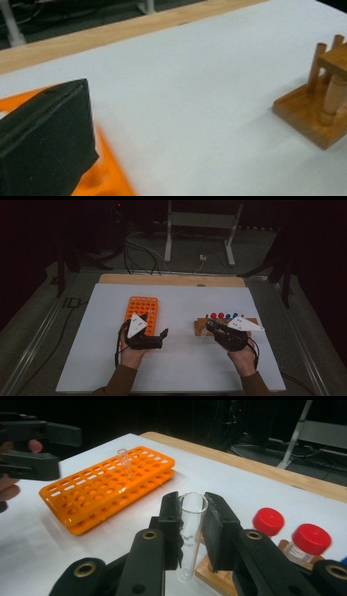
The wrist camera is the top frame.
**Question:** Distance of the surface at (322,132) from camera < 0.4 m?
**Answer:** Yep

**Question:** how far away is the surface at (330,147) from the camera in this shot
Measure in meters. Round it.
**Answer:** 0.27 m

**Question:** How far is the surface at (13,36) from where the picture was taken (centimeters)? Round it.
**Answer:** 157 cm

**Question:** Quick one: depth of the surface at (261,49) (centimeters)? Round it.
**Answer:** 41 cm

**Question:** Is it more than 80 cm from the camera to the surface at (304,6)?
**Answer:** Nope

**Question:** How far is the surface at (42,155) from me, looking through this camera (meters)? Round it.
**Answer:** 0.07 m

